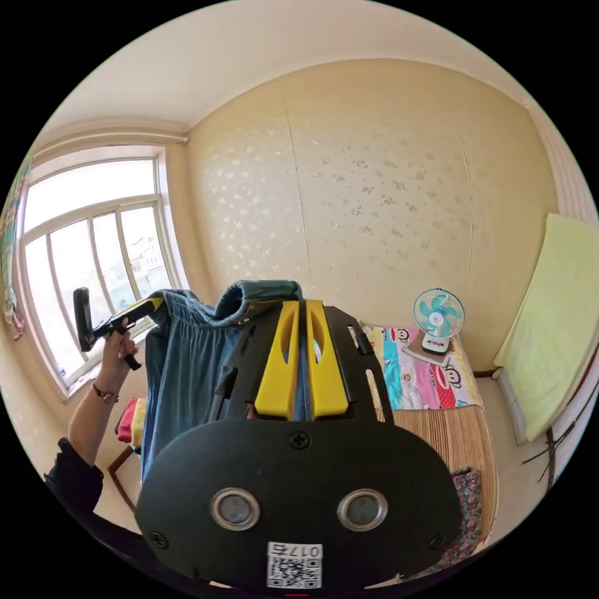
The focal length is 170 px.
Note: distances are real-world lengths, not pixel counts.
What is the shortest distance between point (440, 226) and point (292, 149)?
130.4 centimetres

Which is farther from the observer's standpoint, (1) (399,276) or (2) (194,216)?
(2) (194,216)

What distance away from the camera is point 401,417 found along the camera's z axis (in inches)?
30.02

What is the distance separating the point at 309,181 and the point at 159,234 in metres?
1.832

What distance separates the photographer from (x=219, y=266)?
6.389 feet

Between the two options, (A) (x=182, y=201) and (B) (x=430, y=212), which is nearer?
(B) (x=430, y=212)

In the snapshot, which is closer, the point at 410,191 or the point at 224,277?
the point at 410,191

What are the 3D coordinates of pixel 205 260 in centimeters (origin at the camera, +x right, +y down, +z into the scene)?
(-119.9, -58.0, 200.5)

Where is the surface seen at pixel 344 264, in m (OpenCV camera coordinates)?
(0.371, -0.350, 1.413)

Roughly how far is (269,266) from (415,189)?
144.2 centimetres

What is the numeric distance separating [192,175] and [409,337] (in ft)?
9.658

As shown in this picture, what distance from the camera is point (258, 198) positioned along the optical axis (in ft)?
4.659

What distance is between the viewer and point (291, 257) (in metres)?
1.570

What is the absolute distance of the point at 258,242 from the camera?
1.630 m

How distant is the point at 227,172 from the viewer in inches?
55.00

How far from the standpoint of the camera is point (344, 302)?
1563mm

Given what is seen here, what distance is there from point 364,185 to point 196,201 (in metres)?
1.874

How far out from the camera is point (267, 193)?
137.0 centimetres

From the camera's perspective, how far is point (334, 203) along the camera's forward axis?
1212 millimetres

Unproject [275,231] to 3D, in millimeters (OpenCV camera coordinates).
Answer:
(-222, -685, 1511)

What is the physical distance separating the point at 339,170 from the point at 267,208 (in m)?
0.711
